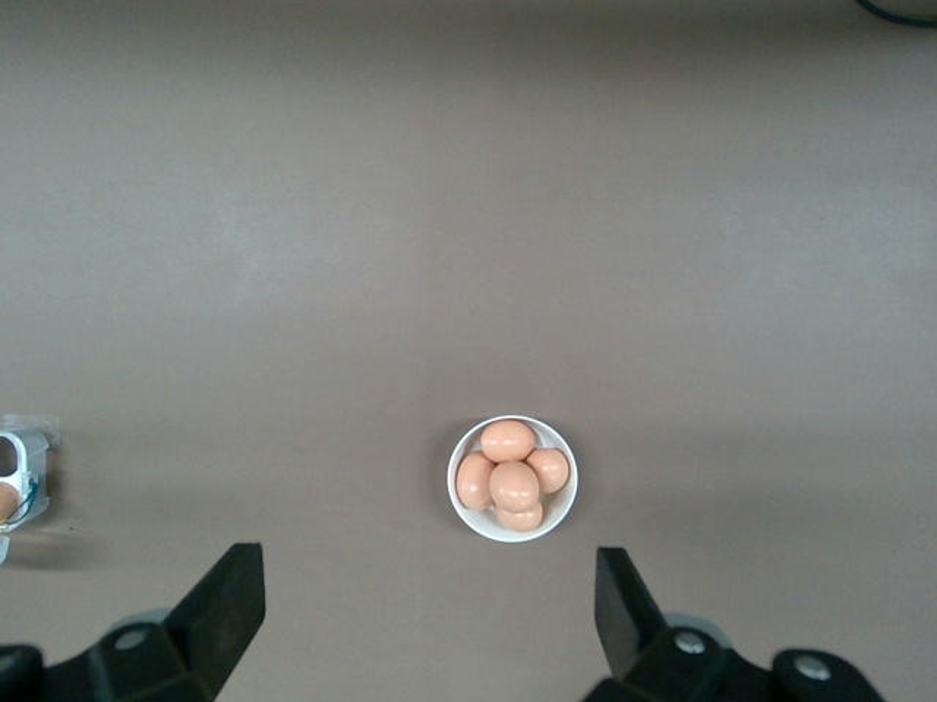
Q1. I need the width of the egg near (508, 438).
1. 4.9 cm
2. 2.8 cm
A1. 1

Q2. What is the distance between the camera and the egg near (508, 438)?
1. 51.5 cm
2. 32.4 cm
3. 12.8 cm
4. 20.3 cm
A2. 1

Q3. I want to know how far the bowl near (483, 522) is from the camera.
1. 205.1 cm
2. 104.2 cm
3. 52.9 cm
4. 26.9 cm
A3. 3

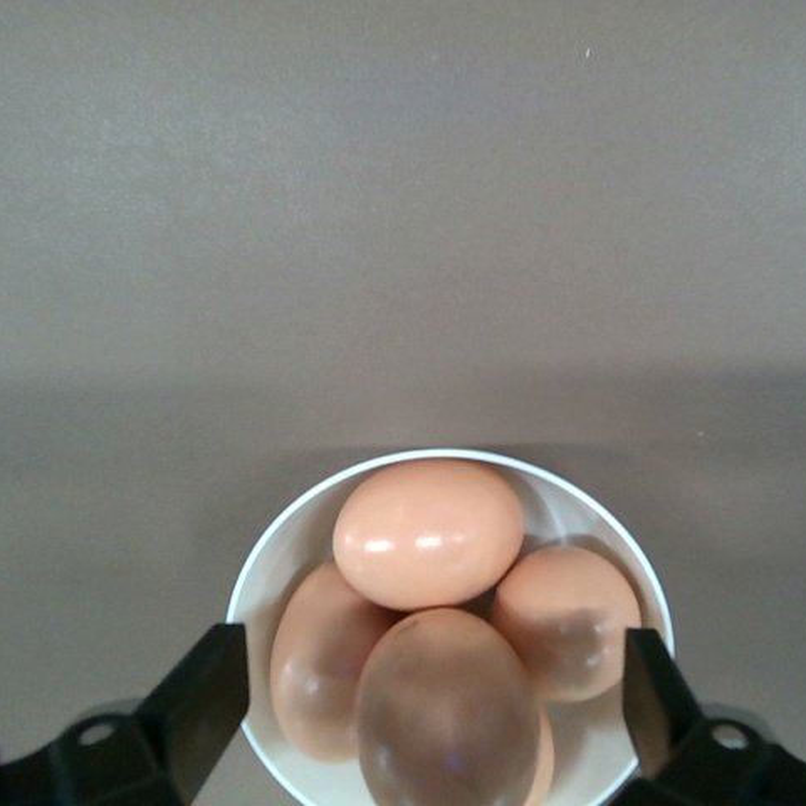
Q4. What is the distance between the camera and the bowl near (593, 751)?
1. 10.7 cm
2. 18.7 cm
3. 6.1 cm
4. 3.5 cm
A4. 2

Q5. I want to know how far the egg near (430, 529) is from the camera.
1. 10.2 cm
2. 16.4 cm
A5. 2

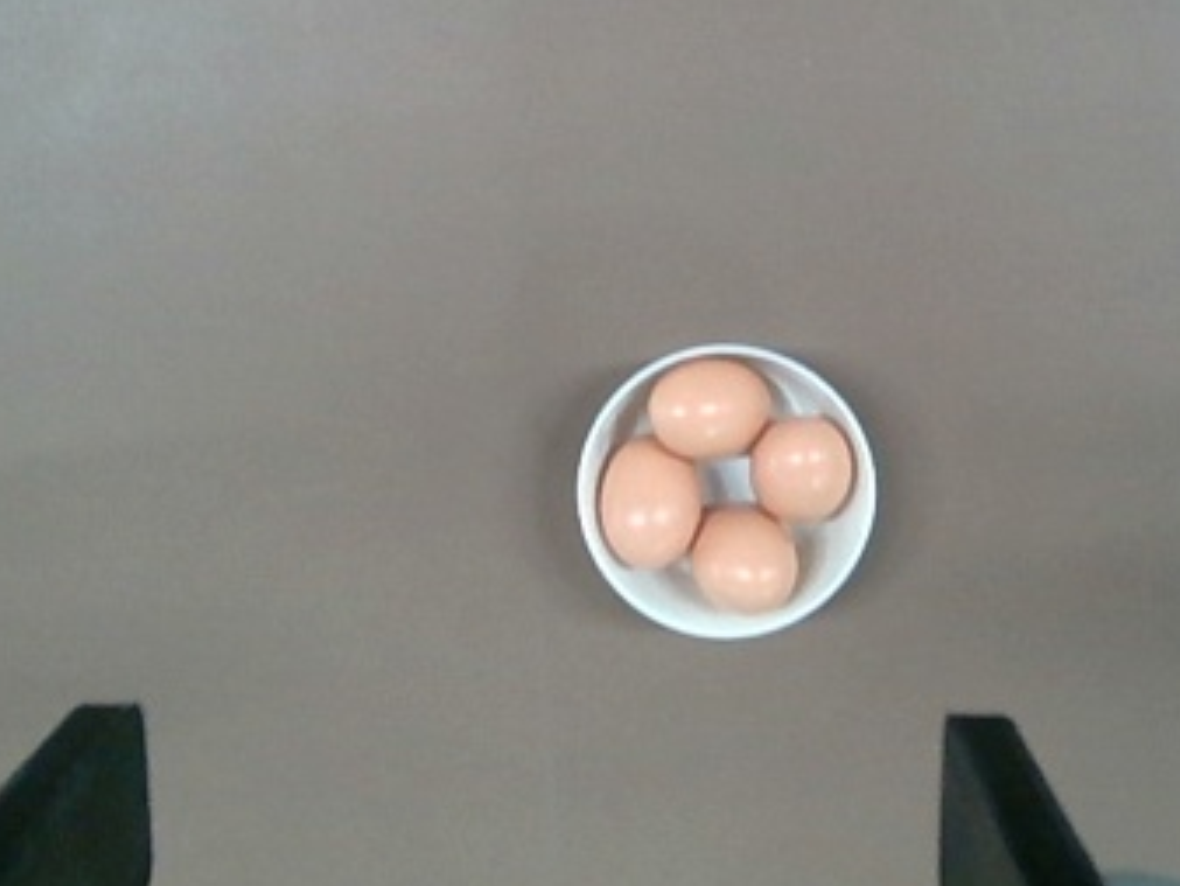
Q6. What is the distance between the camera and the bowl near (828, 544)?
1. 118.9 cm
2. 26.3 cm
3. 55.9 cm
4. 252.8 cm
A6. 3

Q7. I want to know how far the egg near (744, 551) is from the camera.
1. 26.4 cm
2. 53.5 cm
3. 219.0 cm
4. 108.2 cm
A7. 2

